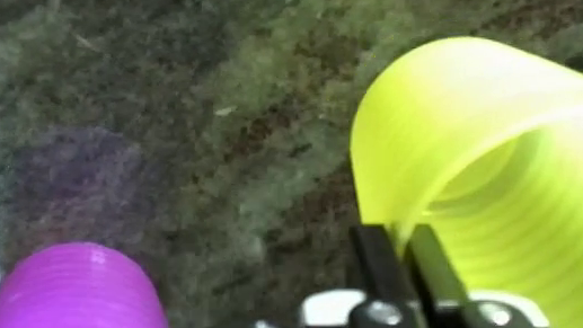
distance the surface at [272, 12] and the yellow-green cup at [457, 114] -> A straight line from the surface at [272, 12] to the yellow-green cup at [457, 114] would be 11.0 cm long.
In this picture, how far from the camera is the yellow-green cup at [457, 114]? -> The yellow-green cup at [457, 114] is at a depth of 17.6 cm.
Say how far the surface at [113, 30] is from the surface at [456, 90]. -> The surface at [113, 30] and the surface at [456, 90] sit about 12.1 cm from each other.
Report the depth value at the surface at [456, 90]. -> From where the picture was taken, the surface at [456, 90] is about 18.8 cm away.
Let me know the depth of the surface at [405, 213]. -> As far as I can tell, the surface at [405, 213] is 16.4 cm from the camera.
distance from camera to the surface at [113, 30]? -> The camera is separated from the surface at [113, 30] by 26.1 cm.
What depth would a depth sensor at the camera report for the surface at [338, 117]? -> The distance between the lens and the surface at [338, 117] is 29.0 cm.
Length of the straight line joining the surface at [104, 28] and the surface at [21, 205]? -> The estimated distance from the surface at [21, 205] to the surface at [104, 28] is 6.8 cm.
